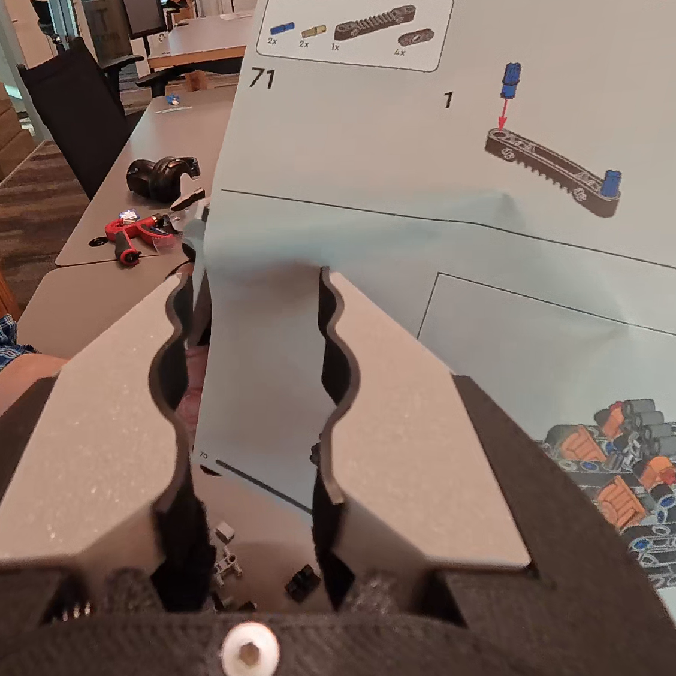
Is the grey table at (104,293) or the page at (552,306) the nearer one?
The page.
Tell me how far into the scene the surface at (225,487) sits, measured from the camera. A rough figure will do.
0.43 m.
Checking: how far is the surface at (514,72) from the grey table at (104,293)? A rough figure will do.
0.66 m.
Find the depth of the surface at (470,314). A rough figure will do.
0.15 m.
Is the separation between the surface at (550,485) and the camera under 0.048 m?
Nope.
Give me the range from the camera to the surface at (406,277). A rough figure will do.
0.15 m.
